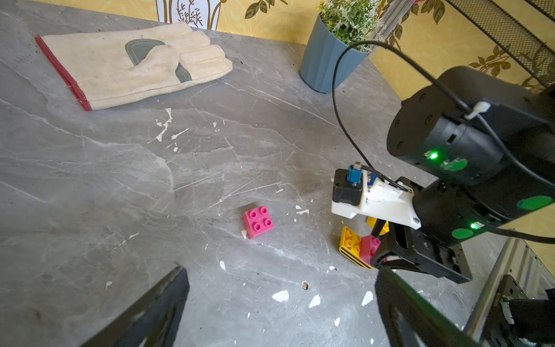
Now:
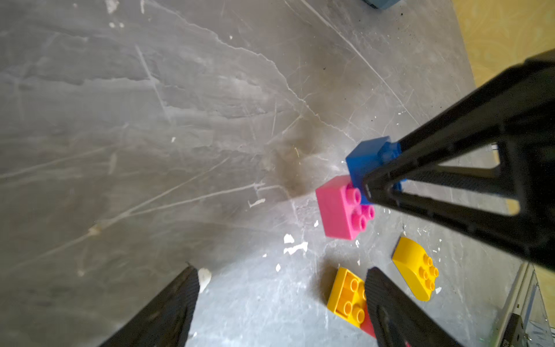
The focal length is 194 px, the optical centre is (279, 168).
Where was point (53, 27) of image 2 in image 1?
[200, 135]
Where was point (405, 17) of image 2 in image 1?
[347, 91]
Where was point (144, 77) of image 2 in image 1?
[228, 146]
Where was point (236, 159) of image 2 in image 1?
[267, 172]
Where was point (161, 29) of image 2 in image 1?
[230, 128]
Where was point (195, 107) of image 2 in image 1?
[247, 154]
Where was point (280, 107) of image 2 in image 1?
[282, 149]
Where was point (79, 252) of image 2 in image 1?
[218, 207]
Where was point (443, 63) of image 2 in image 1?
[382, 109]
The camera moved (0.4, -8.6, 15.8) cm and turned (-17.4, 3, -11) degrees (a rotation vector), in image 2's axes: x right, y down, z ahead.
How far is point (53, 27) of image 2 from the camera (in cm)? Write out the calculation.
Same point in image 1: (200, 135)
Lens distortion: small, but non-square pixels can throw off triangulation
Estimated depth ≈ 10.3 cm
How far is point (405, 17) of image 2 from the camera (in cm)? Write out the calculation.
Same point in image 1: (347, 91)
Lens distortion: small, but non-square pixels can throw off triangulation
Estimated depth ≈ 32.7 cm
